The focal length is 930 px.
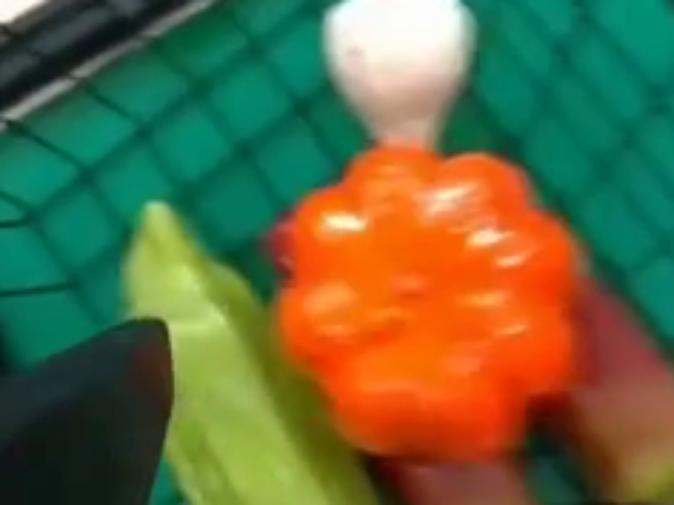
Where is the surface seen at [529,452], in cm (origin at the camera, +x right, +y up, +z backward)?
(6.1, -6.3, -29.0)

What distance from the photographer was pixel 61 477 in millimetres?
86

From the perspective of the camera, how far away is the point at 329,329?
252 millimetres

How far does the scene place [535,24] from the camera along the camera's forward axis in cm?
31.4

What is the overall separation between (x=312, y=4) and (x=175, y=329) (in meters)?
0.127

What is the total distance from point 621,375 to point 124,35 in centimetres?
21.0

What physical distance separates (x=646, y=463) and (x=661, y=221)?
0.085 m

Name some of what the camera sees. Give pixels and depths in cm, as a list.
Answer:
- green vegetable (244, 412): 27.4 cm

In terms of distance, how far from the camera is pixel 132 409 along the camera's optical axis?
10.0 centimetres

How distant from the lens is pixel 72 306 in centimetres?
34.2

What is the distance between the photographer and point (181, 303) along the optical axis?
0.286 metres

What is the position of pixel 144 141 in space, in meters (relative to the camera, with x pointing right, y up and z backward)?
(-0.068, 0.041, -0.342)

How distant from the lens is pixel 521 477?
26.1 centimetres

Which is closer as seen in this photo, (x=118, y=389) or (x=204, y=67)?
(x=118, y=389)

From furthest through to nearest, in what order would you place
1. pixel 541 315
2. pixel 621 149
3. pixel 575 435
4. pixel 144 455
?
pixel 621 149 > pixel 575 435 > pixel 541 315 > pixel 144 455

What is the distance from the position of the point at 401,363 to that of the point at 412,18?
10.9 centimetres

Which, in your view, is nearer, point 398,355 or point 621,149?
point 398,355

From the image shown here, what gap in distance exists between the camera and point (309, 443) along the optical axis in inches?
10.70
